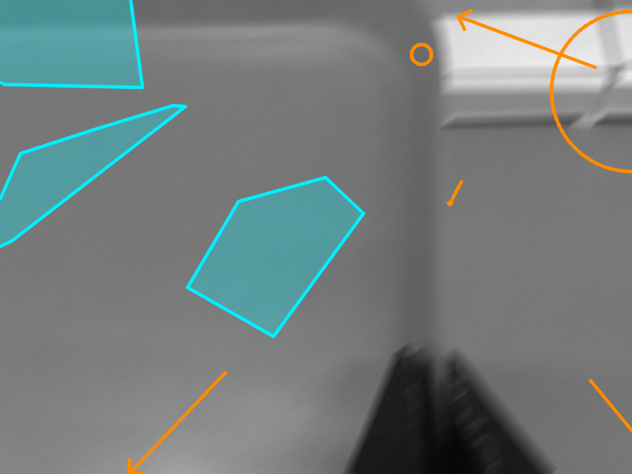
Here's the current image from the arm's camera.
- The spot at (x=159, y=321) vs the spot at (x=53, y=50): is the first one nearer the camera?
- yes
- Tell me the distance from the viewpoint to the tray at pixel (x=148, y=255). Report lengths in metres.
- That's 0.126 m.
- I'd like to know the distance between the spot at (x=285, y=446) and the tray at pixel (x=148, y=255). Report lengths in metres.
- It's about 0.050 m.
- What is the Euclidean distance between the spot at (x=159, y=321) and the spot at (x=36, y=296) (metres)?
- My estimate is 0.027 m.
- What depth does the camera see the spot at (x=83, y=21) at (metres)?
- Roughly 0.153 m.
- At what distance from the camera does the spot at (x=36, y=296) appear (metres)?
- Maybe 0.124 m.
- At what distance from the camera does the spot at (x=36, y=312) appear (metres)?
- Looks like 0.123 m.
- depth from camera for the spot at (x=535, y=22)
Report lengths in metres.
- The camera is 1.022 m from the spot at (x=535, y=22).
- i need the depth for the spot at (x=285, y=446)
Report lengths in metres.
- Looks like 0.102 m.
